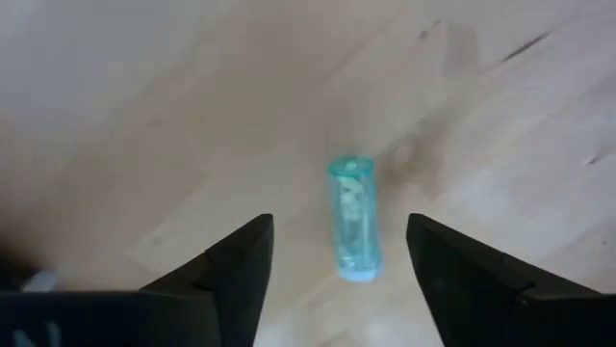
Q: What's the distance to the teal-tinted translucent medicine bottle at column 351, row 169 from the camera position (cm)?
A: 16.0 cm.
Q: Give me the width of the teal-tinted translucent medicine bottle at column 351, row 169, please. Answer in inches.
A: 0.9 in.
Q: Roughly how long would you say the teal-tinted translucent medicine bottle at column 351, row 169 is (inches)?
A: 2.8 in.
